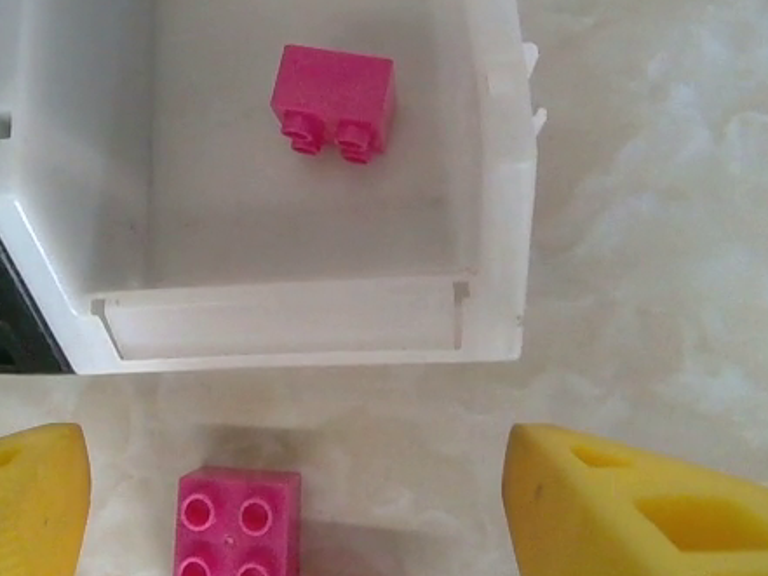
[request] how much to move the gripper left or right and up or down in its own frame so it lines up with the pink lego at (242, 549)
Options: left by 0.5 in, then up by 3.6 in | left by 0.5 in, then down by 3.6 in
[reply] left by 0.5 in, then down by 3.6 in
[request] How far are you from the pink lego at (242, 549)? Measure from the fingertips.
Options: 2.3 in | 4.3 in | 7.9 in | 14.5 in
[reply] 4.3 in
